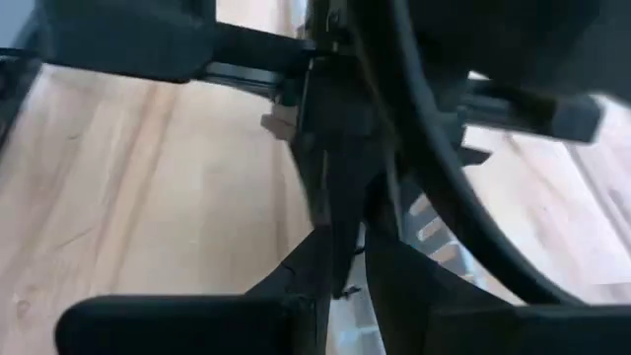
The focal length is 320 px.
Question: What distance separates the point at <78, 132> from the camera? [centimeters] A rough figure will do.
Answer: Approximately 17cm.

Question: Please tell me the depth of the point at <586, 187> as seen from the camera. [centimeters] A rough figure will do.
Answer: Around 23cm.

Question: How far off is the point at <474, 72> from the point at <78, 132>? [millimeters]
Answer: I'd say 195mm.

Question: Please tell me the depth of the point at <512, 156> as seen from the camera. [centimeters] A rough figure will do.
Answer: About 23cm from the camera.

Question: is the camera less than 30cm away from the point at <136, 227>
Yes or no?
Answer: Yes

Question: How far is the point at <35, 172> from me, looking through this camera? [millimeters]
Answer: About 159mm from the camera.

